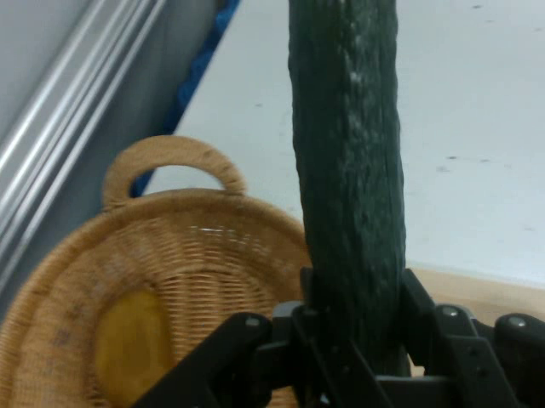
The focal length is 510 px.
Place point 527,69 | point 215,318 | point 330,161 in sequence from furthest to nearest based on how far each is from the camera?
point 527,69 > point 215,318 > point 330,161

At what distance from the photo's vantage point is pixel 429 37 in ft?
1.849

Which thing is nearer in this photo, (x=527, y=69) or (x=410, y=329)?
(x=410, y=329)

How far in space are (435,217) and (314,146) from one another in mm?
365

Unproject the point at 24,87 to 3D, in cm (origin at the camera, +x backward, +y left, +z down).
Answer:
(-50.9, 24.4, -11.3)

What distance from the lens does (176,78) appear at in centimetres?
71.8

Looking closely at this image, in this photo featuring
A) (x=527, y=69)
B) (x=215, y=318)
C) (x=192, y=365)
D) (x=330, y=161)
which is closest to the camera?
(x=192, y=365)

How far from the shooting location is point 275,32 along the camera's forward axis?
1.895 ft

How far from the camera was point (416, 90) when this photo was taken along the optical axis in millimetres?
537

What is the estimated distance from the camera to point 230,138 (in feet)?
1.734

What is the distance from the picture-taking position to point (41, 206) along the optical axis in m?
0.488

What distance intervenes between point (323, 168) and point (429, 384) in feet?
0.205

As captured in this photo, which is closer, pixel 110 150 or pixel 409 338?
pixel 409 338

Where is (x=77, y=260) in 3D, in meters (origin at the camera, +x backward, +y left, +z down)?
(-0.403, 0.152, 0.045)

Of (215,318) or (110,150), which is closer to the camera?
(215,318)

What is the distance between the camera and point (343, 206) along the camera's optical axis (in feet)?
0.472

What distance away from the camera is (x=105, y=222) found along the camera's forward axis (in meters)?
0.404

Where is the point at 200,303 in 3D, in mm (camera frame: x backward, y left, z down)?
(-426, 60, 83)

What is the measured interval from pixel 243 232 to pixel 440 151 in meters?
0.219

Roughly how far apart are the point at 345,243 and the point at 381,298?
2.1cm

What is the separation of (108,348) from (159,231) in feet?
0.324

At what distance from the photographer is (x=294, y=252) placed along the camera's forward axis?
0.412 m

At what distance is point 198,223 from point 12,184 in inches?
6.85
